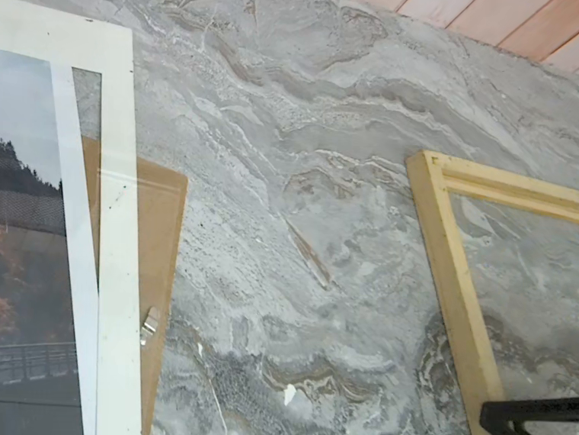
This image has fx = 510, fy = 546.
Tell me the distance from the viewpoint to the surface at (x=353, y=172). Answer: The depth is 0.46 m.
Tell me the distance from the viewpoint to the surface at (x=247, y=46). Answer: The depth is 0.45 m.
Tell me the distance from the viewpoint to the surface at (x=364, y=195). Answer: The depth is 0.45 m.
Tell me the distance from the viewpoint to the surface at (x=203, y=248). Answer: The depth is 0.35 m.
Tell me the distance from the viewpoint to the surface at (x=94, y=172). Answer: The depth is 0.32 m.
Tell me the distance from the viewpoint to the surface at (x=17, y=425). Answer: The depth is 0.24 m.
